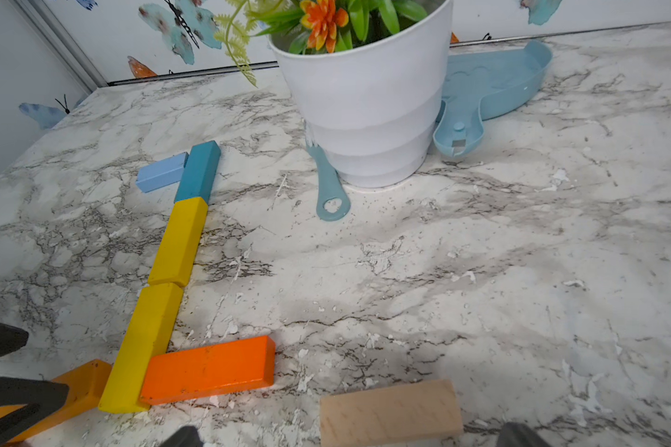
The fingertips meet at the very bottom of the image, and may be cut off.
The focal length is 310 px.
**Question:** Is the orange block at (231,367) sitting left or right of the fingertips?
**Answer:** left

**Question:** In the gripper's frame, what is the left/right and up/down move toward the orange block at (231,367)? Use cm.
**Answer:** left: 7.4cm / down: 5.8cm

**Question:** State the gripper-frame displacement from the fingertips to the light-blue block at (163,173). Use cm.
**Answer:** left: 20.6cm / up: 1.9cm / forward: 29.4cm

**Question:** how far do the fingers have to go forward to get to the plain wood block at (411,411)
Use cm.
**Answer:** 5.5cm

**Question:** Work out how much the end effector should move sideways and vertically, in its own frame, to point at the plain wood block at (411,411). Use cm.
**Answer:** right: 3.5cm / down: 5.1cm

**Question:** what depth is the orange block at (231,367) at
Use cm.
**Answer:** 20.4cm

